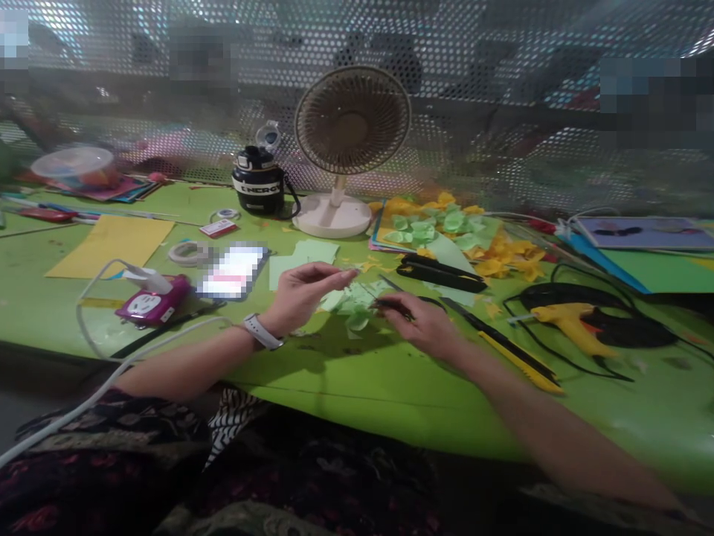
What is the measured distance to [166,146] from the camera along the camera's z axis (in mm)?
682

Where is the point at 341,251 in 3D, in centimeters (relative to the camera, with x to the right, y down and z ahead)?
(-3.5, -4.4, 48.8)

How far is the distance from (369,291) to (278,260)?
192mm

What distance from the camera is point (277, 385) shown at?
0.27m

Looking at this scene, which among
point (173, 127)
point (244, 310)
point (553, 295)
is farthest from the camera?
point (173, 127)

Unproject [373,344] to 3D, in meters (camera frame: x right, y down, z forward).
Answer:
(0.022, 0.148, 0.346)

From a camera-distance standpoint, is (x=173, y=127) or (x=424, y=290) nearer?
(x=424, y=290)

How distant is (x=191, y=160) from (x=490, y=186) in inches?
36.44

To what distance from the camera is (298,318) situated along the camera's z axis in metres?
0.26

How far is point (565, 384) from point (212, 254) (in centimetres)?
61.6

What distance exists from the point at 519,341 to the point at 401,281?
0.21 m

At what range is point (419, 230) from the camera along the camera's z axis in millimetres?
539

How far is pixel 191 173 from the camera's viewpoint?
625mm

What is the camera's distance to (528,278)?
20.97 inches

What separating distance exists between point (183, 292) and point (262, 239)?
0.702 feet

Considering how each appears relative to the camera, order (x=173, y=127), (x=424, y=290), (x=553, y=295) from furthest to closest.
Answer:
(x=173, y=127)
(x=553, y=295)
(x=424, y=290)

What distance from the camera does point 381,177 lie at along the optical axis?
682 mm

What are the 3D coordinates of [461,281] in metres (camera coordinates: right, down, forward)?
(0.185, 0.034, 0.463)

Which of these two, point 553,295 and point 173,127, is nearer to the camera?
point 553,295

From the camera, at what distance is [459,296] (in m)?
0.45

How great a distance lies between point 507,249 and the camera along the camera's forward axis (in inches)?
22.18

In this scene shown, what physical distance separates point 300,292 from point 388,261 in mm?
270

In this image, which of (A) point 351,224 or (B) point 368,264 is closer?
(B) point 368,264
